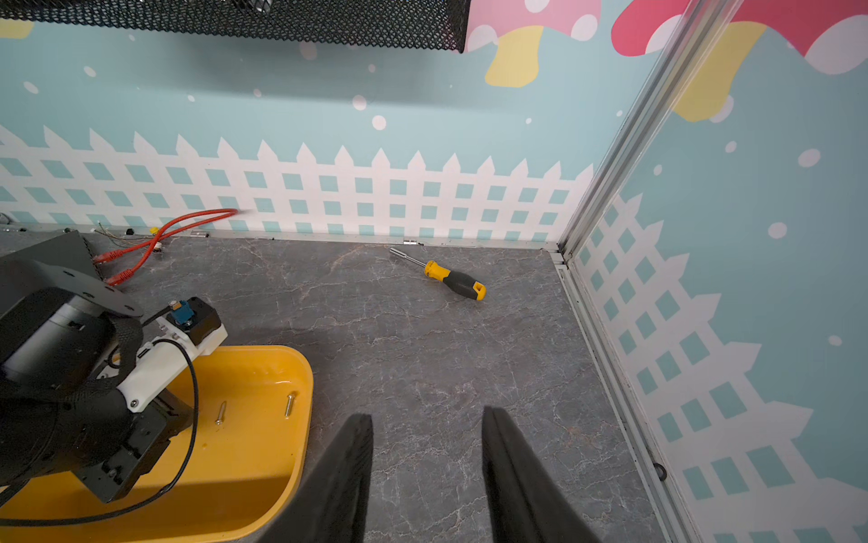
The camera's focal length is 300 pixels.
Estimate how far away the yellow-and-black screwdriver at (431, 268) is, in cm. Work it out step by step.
True span ≈ 19.6 cm
Edges: (390, 248), (485, 295)
Span in pixels = √((485 - 390)² + (295 - 248)²) = 106 px
Depth = focal length · true span / span in pixels = 300 · 19.6 / 106 = 55.5 cm
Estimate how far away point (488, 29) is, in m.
0.398
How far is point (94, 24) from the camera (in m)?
0.230
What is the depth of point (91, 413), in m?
0.229
